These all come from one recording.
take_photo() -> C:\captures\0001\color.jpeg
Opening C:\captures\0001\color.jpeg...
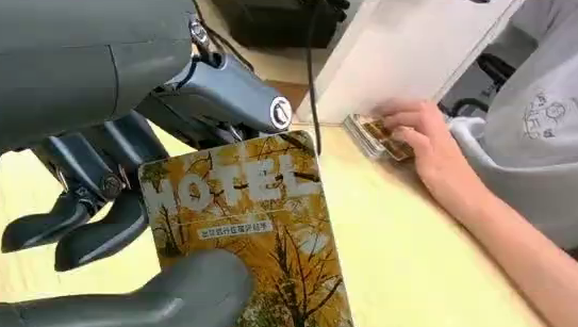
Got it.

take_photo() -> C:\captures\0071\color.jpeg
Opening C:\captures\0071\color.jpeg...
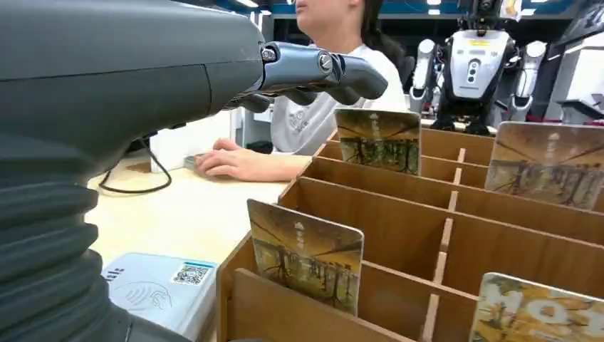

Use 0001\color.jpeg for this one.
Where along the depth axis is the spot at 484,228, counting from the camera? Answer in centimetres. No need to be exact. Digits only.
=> 46
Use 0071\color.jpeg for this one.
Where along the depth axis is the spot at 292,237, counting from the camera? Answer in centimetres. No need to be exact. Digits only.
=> 14
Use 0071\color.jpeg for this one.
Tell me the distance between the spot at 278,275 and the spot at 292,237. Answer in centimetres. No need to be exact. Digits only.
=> 3
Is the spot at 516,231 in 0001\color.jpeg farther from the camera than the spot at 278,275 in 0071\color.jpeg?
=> yes
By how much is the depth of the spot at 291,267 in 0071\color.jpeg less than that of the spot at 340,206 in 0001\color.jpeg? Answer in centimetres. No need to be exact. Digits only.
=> 25
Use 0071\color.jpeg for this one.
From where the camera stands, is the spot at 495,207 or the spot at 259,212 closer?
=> spot at 259,212
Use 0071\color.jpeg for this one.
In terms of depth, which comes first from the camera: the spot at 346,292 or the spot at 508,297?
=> spot at 508,297
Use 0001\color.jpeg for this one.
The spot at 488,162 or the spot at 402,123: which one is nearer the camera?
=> spot at 402,123
